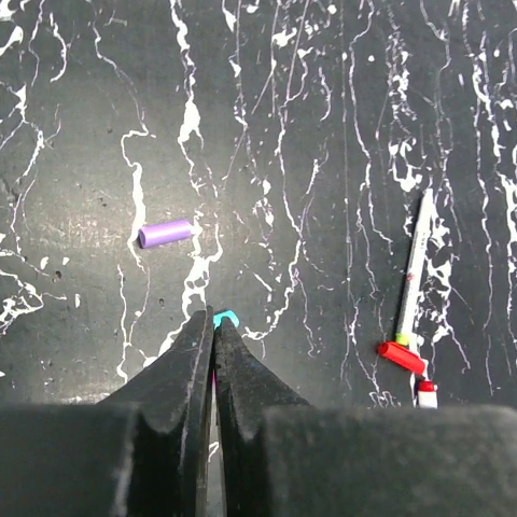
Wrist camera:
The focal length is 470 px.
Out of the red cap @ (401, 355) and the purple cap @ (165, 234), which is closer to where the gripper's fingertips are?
The purple cap.

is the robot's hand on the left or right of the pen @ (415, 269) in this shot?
Left.

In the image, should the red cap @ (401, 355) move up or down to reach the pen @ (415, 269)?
Up.

